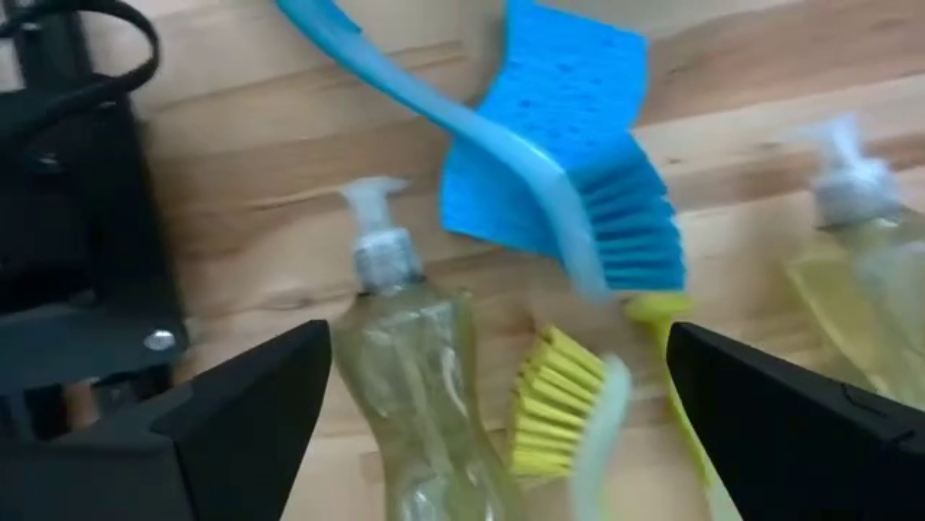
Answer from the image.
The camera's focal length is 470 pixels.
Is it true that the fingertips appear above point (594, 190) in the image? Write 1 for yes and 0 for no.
0.
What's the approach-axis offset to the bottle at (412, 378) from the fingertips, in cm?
I'd say 5.9 centimetres.
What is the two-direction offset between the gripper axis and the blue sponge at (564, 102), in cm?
It's 3.4 centimetres right and 5.2 centimetres up in the gripper's frame.
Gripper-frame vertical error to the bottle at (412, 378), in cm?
The up/down offset of the bottle at (412, 378) from the tool axis, in the gripper's frame, is 4.8 centimetres down.
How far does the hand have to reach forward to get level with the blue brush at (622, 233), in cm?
Approximately 8.2 centimetres.
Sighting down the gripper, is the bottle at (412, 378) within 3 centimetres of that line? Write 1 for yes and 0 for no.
0
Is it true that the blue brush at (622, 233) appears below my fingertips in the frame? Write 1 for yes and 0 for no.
0.
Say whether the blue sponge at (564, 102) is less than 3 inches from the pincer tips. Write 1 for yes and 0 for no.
0
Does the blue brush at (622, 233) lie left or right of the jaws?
For the blue brush at (622, 233), it's right.
